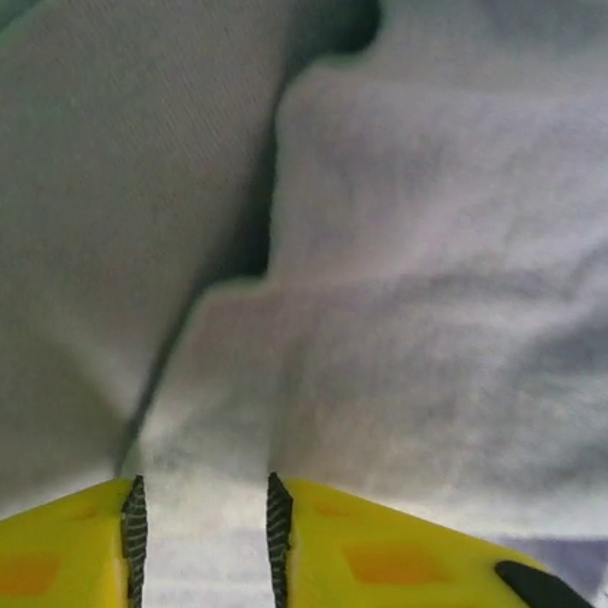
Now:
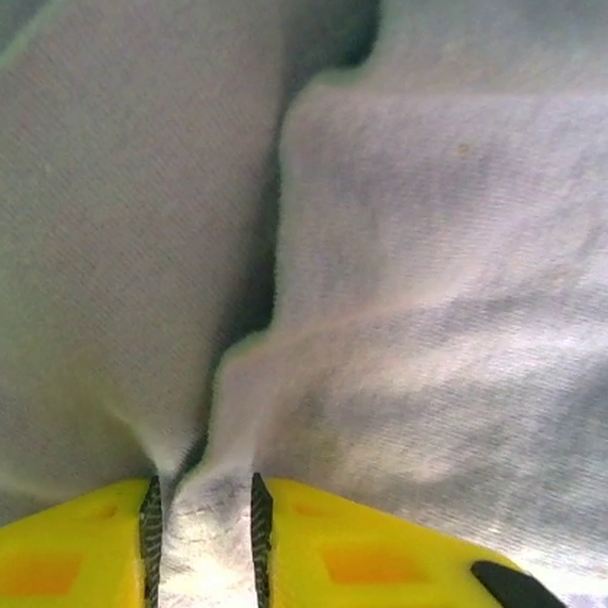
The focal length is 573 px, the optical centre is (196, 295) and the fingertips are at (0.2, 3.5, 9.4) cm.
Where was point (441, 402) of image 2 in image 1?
[403, 377]
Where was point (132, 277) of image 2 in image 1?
[131, 212]
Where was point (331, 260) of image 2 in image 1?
[316, 224]
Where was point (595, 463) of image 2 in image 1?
[523, 431]
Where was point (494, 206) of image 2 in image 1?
[442, 192]
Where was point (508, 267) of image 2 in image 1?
[448, 248]
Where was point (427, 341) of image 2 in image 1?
[382, 310]
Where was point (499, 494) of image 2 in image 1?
[452, 461]
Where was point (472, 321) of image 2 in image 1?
[417, 293]
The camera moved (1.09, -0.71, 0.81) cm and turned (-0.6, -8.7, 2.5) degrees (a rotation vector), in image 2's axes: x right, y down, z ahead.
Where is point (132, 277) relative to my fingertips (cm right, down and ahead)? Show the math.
Match in image 1: (131, 212)
Lens distortion: small
Without the rotation = (131, 212) rotated by (0.6, 8.7, -2.5) degrees = (215, 207)
Parallax in x = 215 - 132 = 83 px
Pixels from centre = 215 - 196 = 19 px
Depth = (focal length * move right - pixels from centre * move ahead) / parallax = (573 * 1.09 - 19 * 0.81) / 83 = (624.57 - 15.39) / 83 = 609.18 / 83 = 7.3 cm
Right of the camera = (x - centre x) * depth / focal length = (132 - 196) * 7.3 / 573 = -0.8 cm
Down from the camera = (y - centre y) * depth / focal length = (277 - 295) * 7.3 / 573 = -0.2 cm
Offset = (right, down, depth) - fingertips = (-0.8, -0.2, 7.3) - (0.2, 3.5, 9.4) = (-1.0, -3.7, -2.1) cm
Between the fingers? no
